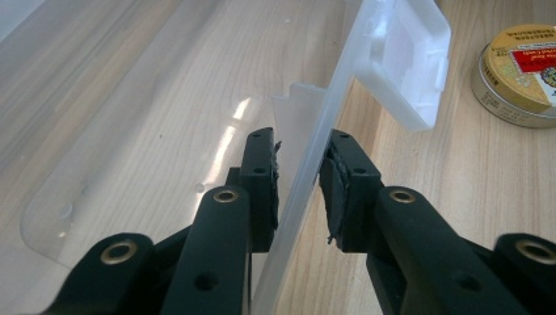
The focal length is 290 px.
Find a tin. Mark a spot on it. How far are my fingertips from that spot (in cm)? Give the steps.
Where the fingertips would meet: at (303, 162), depth ~ 11.2 cm
Tin: at (518, 75), depth ~ 17.4 cm
Forward = object depth - fingertip depth = 17.4 - 11.2 = 6.2 cm
Right of the fingertips ~ 13.9 cm
Down from the fingertips ~ -5.3 cm
Total distance = sqrt(forward**2 + right**2 + down**2) = sqrt(6.2**2 + 13.9**2 + (-5.3)**2) = 16.1 cm
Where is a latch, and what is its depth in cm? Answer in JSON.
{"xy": [401, 59], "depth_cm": 12.7}
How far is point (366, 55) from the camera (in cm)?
10.5
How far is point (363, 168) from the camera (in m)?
0.082
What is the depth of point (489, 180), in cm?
17.1
